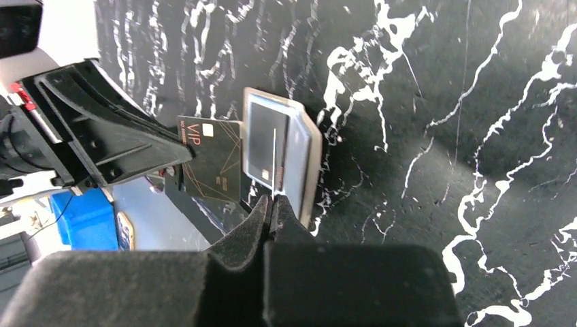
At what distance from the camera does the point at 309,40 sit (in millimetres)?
255

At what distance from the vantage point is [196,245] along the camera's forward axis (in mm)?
516

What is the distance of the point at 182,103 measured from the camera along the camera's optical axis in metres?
0.428

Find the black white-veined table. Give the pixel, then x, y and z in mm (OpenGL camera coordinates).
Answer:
(517,102), at (133, 37, -169)

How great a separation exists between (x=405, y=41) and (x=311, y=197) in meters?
0.153

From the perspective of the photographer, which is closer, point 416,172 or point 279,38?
point 416,172

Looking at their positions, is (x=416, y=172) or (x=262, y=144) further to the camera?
(x=262, y=144)

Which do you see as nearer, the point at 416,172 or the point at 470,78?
the point at 470,78

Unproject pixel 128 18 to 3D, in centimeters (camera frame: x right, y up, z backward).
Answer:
(-26.4, 24.2, -47.9)

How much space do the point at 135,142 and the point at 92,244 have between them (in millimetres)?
746

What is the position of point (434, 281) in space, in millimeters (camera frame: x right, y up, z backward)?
(15, -12, -31)

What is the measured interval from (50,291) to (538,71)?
0.712 feet

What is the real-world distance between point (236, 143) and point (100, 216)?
747 millimetres

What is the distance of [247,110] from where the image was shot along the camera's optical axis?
31.2 centimetres

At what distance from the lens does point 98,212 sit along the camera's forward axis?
803mm

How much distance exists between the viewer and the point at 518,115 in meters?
0.170

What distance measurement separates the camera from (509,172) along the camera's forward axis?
0.180 m

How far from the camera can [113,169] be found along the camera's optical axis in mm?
260
